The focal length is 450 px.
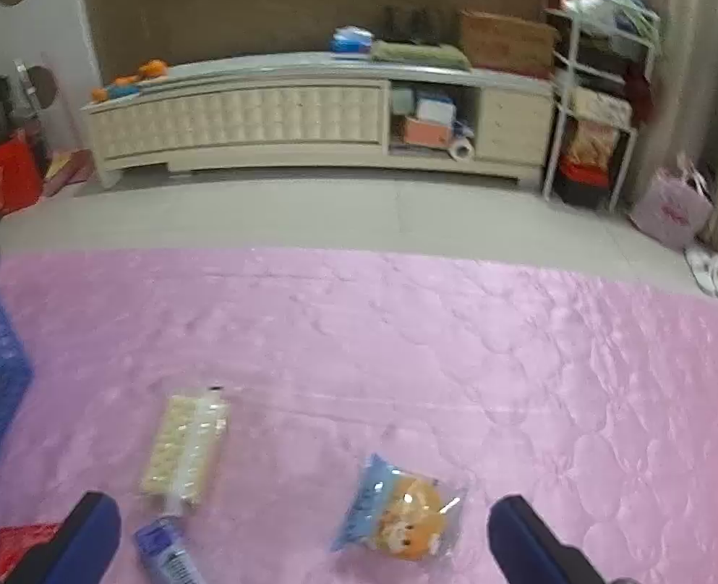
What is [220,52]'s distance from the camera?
155.7cm

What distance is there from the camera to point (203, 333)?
35.8cm

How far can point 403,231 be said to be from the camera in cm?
127.8

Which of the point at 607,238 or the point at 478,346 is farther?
the point at 607,238

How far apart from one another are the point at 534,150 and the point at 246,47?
1150 mm

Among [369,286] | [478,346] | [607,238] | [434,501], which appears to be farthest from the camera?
[607,238]

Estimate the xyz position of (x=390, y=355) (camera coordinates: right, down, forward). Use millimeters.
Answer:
(25, 50, 346)

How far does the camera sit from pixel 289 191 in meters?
1.446

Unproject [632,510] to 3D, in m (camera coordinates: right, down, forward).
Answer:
(0.200, 0.140, 0.241)

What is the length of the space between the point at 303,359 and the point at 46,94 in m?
2.054

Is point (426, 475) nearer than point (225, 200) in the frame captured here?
Yes

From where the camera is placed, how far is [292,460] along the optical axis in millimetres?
273

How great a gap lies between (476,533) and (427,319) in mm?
187

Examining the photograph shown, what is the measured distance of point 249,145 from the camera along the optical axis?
1.470 m

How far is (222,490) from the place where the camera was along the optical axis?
9.92 inches

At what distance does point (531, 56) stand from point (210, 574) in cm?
160.4

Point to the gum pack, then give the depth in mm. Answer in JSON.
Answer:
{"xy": [178, 579], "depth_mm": 186}

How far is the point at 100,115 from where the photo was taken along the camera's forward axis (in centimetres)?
135.0
